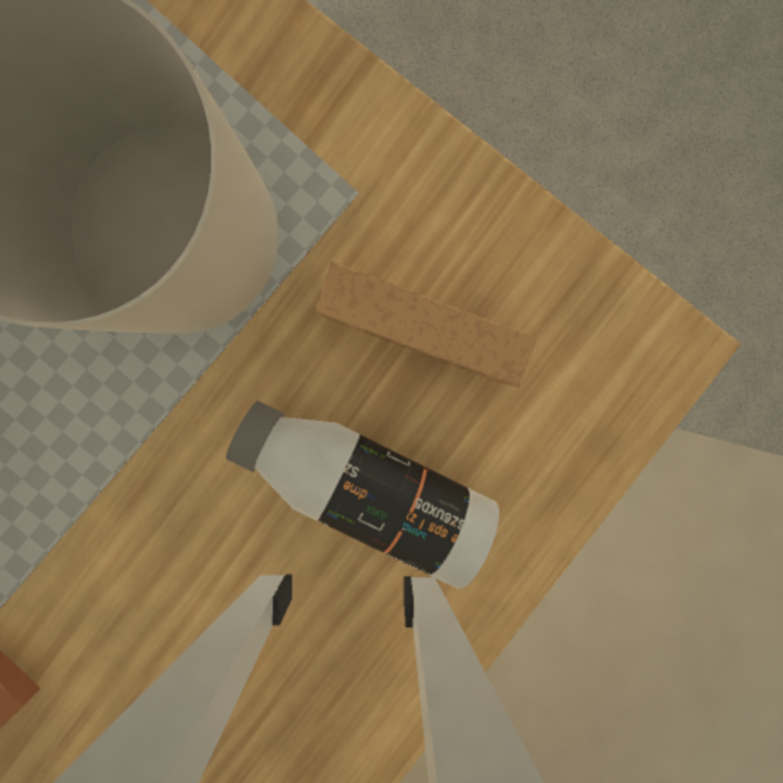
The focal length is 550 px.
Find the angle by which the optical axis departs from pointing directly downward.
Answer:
5°
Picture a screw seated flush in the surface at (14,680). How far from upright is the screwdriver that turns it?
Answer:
90°
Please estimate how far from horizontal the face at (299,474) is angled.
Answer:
21°
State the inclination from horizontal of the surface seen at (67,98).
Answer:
89°
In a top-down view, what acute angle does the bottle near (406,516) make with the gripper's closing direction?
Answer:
26°
